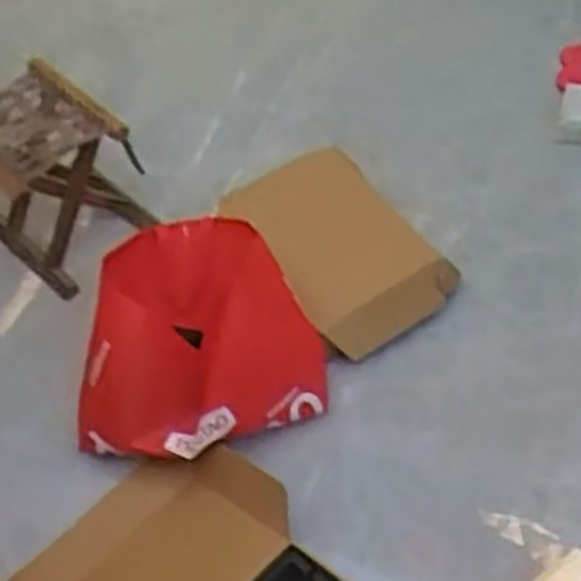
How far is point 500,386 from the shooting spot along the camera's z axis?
172.5 centimetres

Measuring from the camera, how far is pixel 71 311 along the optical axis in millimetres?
2050

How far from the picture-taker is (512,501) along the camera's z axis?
1594mm

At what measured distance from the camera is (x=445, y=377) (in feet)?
5.607

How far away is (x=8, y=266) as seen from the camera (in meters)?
2.042

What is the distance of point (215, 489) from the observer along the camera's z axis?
5.417 feet

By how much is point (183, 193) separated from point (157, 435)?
1.580 ft

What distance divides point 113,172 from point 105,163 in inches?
0.84

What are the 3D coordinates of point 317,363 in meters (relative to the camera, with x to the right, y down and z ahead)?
(0.046, 0.122, 1.685)

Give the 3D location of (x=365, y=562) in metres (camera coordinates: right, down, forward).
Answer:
(0.116, 0.426, 1.564)

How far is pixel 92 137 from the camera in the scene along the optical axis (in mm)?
1826

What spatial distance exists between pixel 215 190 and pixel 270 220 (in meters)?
0.118

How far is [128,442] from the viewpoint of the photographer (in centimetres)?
166.2

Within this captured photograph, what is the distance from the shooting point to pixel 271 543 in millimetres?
1554

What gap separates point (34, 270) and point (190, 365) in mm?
477

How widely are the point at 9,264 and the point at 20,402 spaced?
28.0 cm

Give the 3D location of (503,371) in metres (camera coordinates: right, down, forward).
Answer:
(0.370, 0.140, 1.747)
